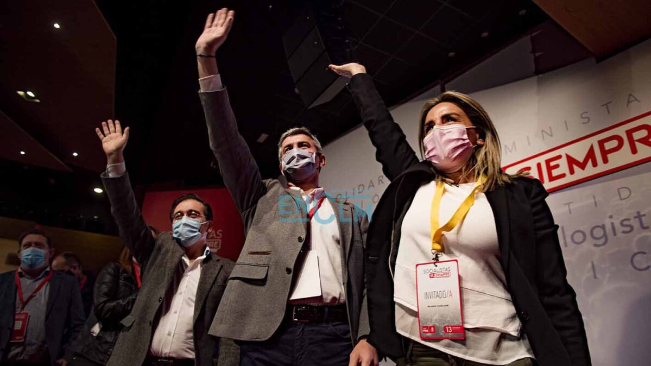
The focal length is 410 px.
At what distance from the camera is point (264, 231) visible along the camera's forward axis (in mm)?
1779

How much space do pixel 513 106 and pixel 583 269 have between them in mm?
1574

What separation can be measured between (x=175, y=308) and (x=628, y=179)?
314cm

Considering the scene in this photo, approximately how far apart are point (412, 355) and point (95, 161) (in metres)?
7.67

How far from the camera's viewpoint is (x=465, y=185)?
4.83 ft

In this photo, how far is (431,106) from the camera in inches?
68.4

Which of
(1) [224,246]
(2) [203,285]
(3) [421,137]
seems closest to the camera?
(3) [421,137]

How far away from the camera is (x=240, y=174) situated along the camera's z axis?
1.86 meters

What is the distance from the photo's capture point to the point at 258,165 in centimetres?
734

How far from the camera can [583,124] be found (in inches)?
131

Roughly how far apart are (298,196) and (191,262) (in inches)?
34.6

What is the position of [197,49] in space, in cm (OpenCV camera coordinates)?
(-58, -61, 188)

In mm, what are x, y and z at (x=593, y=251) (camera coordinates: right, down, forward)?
(1962, 502, 3020)

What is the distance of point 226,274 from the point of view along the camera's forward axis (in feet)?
7.58

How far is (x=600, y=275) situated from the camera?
116 inches

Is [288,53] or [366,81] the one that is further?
[288,53]

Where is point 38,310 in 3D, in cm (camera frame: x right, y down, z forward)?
(-232, 104, 335)

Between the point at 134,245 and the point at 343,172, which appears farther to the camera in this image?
the point at 343,172

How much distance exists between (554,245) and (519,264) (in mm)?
149

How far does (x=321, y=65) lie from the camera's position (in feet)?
12.1

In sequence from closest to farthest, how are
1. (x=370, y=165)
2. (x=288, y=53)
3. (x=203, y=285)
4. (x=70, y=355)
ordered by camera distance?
(x=203, y=285) < (x=70, y=355) < (x=288, y=53) < (x=370, y=165)

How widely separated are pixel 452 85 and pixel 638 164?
2113 millimetres

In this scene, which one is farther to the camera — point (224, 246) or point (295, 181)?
point (224, 246)
